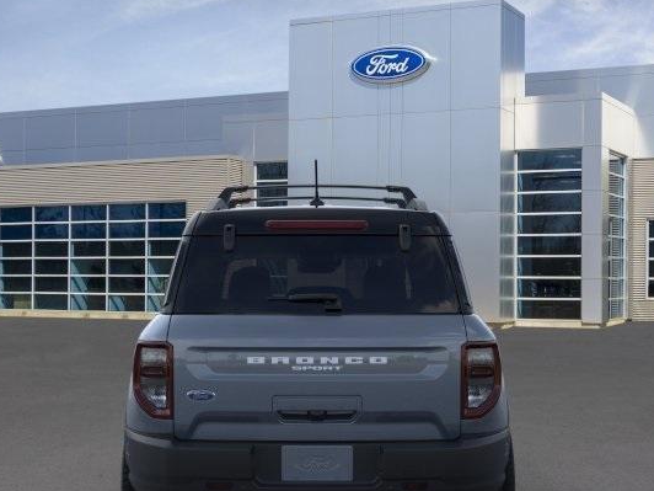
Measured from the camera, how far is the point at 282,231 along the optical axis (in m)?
5.20

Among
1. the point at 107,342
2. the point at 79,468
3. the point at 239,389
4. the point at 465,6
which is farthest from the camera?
the point at 465,6

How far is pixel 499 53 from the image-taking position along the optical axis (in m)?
27.8

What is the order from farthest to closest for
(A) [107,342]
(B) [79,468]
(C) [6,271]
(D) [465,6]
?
1. (C) [6,271]
2. (D) [465,6]
3. (A) [107,342]
4. (B) [79,468]

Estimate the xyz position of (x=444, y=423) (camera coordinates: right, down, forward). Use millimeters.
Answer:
(538, 817, 4851)

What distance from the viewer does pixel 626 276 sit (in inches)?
1211

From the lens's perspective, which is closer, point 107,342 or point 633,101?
point 107,342

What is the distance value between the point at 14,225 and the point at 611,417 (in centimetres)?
2813

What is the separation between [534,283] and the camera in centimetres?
2885

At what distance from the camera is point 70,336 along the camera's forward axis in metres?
23.8

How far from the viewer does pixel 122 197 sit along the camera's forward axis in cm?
3361

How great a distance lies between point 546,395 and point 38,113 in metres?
40.8

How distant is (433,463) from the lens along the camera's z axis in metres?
4.78

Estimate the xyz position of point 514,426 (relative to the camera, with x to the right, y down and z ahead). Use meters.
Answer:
(1.77, 1.71, 10.02)

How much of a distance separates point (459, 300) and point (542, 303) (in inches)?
953

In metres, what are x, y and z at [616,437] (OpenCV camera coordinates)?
(2.61, 1.73, 9.57)

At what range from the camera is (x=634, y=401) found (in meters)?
12.2

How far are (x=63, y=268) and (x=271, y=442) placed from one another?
30875mm

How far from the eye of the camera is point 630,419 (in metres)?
10.8

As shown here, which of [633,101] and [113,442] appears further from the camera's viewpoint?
[633,101]

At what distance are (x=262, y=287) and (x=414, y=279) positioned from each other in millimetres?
735

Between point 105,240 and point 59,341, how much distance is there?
12076 mm

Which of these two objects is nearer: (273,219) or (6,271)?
(273,219)
